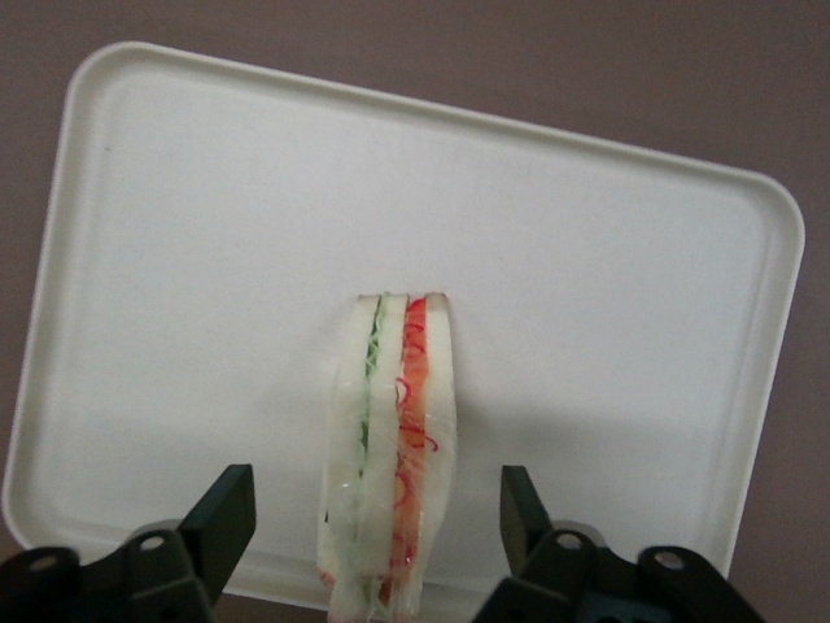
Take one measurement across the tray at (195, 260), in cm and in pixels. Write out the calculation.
Actual size ≈ 38.6 cm
Edges: (35, 287), (759, 438)
Apparent size = √((759 − 35)² + (438 − 287)²) = 740 px
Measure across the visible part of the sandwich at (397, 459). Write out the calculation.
Actual size ≈ 5.1 cm
Edges: (328, 452), (456, 465)
Apparent size = √((456 − 328)² + (465 − 452)²) = 129 px
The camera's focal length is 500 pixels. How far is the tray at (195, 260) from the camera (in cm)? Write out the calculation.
Distance = focal length × actual size ÷ apparent size = 500 × 38.6 ÷ 740 = 26.1 cm
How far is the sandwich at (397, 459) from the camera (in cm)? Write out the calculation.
Distance = focal length × actual size ÷ apparent size = 500 × 5.1 ÷ 129 = 19.8 cm
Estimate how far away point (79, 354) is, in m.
0.259
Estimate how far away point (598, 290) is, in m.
0.265
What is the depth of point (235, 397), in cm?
26.3
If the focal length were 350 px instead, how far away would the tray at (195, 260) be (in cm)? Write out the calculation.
Distance = focal length × actual size ÷ apparent size = 350 × 38.6 ÷ 740 = 18.3 cm
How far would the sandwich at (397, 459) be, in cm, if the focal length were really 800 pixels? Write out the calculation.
Distance = focal length × actual size ÷ apparent size = 800 × 5.1 ÷ 129 = 31.6 cm
